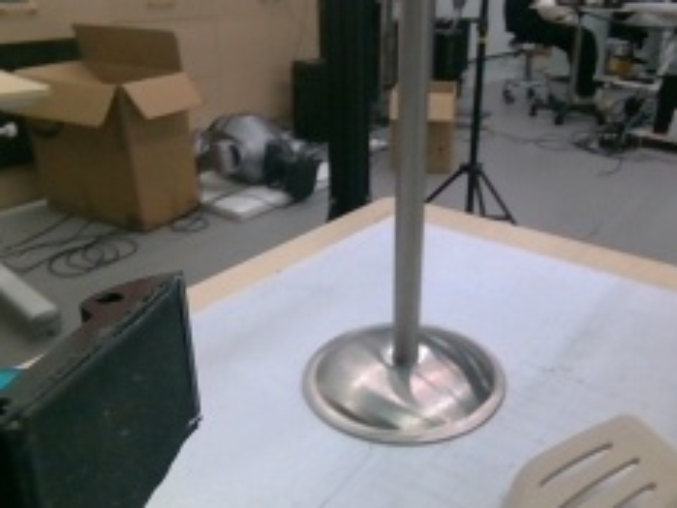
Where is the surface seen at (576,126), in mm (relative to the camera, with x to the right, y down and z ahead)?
(1515, -814, 3858)

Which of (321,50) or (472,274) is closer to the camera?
(472,274)

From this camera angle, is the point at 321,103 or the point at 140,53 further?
the point at 321,103

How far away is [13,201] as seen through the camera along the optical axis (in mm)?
2518

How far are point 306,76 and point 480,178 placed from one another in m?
1.31

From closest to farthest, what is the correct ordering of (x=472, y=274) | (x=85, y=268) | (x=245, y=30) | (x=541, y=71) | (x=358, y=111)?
(x=472, y=274), (x=358, y=111), (x=85, y=268), (x=245, y=30), (x=541, y=71)

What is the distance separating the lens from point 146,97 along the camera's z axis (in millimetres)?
2108

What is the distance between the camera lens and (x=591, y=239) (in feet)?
7.36

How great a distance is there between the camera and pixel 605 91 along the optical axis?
391.1 centimetres

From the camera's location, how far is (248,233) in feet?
7.51

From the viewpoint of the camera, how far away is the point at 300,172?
2491 millimetres

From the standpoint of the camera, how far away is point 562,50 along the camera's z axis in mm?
4147

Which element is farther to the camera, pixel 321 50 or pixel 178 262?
pixel 321 50

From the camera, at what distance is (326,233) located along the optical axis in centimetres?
76.9

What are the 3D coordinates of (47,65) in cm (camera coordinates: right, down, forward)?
(-101.9, -67.0, 237.4)

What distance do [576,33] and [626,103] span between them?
582 millimetres

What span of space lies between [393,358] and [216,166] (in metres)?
2.27

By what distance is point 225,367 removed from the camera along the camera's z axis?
0.49 m

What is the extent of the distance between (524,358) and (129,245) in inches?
76.18

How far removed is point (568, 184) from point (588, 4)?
1.78m

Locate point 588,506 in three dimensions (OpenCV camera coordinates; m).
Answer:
(0.130, 0.132, 0.312)

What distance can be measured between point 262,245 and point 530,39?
271.8 centimetres

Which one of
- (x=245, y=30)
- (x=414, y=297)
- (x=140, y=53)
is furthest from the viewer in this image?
(x=245, y=30)
